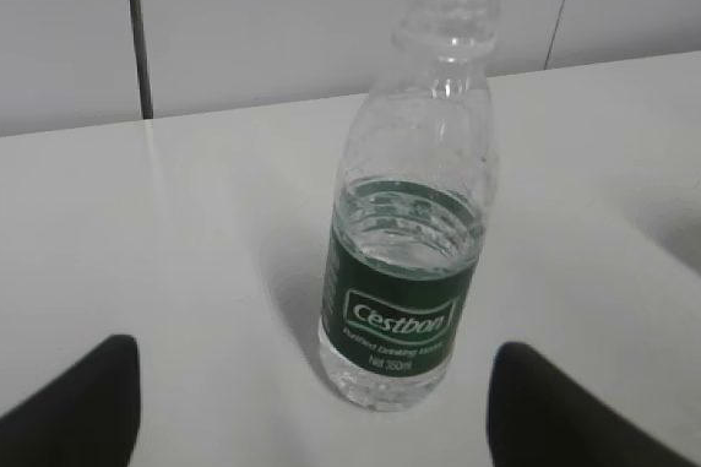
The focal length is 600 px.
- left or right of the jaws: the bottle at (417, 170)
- right
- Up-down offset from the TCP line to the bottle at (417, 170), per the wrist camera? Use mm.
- 10 millimetres up
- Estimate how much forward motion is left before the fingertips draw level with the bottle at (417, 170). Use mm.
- 96 millimetres
